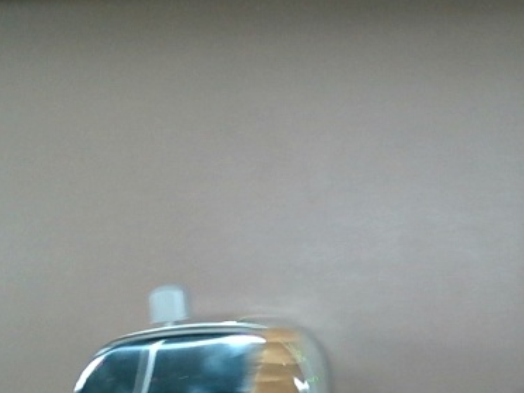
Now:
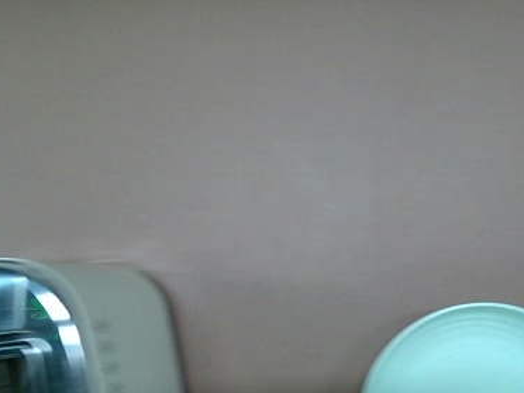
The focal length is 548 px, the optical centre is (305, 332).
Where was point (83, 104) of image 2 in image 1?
[253, 169]
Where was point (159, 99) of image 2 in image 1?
[325, 167]
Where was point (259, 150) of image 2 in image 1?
[418, 218]
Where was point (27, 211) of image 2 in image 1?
[192, 265]
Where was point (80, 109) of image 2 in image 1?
[250, 173]
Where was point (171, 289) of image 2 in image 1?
[325, 344]
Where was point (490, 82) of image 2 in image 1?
out of view
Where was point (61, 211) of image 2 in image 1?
[224, 267]
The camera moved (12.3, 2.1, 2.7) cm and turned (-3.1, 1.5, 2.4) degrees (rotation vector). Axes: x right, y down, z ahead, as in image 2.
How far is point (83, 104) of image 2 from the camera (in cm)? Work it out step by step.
In image 1: (253, 169)
Lens distortion: small
Without the rotation = (253, 169) rotated by (3.1, -1.5, -2.4) degrees = (230, 138)
Shift in x = 230 - 83 = 147 px
Pixels from centre = 230 - 305 = -75 px
Depth = (focal length × move right - pixels from centre × move ahead) / shift = (548 × 12.3 - (-75) × 2.7) / 147 = (6740.4 - (-202.5)) / 147 = 6942.9 / 147 = 47.2 cm
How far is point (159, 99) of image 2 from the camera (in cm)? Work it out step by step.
In image 1: (325, 167)
Lens distortion: small
Without the rotation = (325, 167) rotated by (3.1, -1.5, -2.4) degrees = (303, 134)
Shift in x = 303 - 159 = 144 px
Pixels from centre = 303 - 305 = -2 px
Depth = (focal length × move right - pixels from centre × move ahead) / shift = (548 × 12.3 - (-2) × 2.7) / 144 = (6740.4 - (-5.4)) / 144 = 6745.8 / 144 = 46.8 cm
